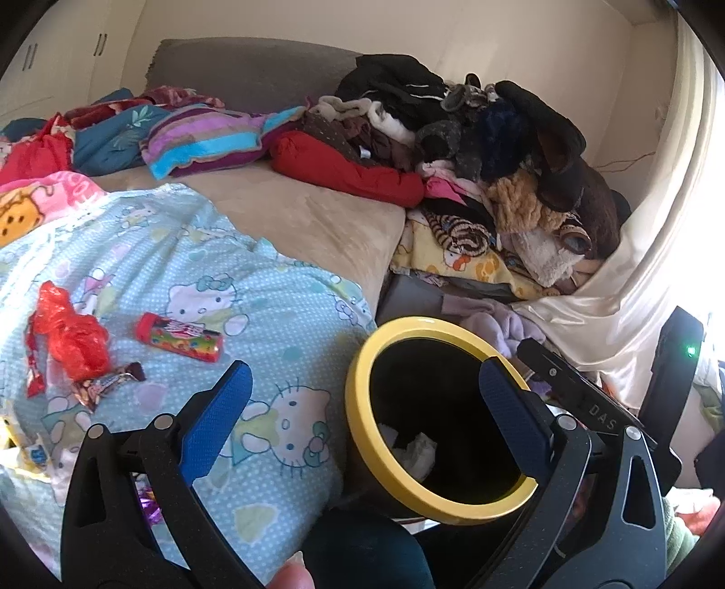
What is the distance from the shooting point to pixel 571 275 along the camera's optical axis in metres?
0.772

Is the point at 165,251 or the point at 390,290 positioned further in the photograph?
the point at 390,290

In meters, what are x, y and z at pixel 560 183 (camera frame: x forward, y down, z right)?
(0.635, -0.314, 0.591)

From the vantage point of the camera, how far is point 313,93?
120.1 cm

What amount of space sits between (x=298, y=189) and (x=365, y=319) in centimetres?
48.9

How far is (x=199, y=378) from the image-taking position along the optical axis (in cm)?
22.3

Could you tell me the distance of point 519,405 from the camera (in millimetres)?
76

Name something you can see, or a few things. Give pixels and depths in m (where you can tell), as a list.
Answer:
- crumpled red plastic bag (73, 335)
- Hello Kitty blanket (254, 281): 0.343 m
- red candy tube (181, 338): 0.227 m
- purple foil scrap (150, 503)
- red strip wrapper (33, 367)
- small candy-bar wrapper (107, 385)

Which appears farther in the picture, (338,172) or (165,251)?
(338,172)

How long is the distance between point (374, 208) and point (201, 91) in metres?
1.476

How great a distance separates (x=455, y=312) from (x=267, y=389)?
0.720 meters

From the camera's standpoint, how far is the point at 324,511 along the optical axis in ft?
0.655

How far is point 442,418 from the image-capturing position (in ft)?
1.398

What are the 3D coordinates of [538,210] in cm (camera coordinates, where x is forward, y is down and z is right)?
(73.2, -25.0, 55.7)

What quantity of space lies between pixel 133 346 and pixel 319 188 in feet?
2.281

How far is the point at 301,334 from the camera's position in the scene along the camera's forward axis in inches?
12.33

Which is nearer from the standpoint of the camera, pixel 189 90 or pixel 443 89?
pixel 443 89

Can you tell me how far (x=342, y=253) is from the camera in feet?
1.693
